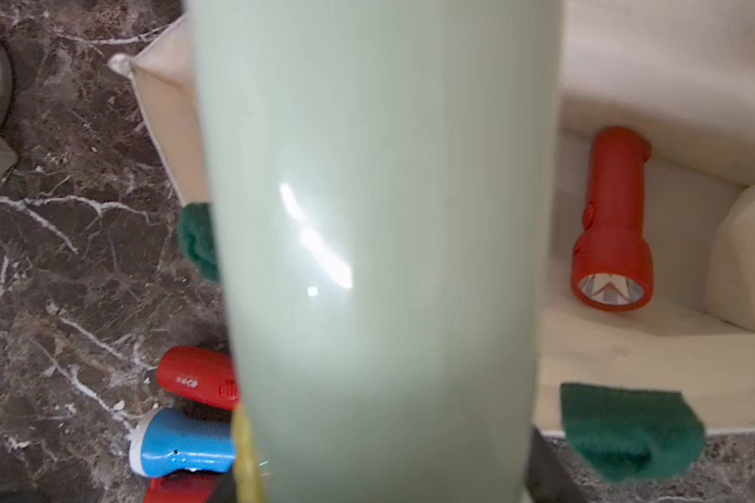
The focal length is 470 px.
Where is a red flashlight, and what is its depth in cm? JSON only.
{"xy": [610, 257], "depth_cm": 27.6}
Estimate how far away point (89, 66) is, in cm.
49.1
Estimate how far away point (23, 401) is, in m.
0.46
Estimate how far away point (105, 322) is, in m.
0.45
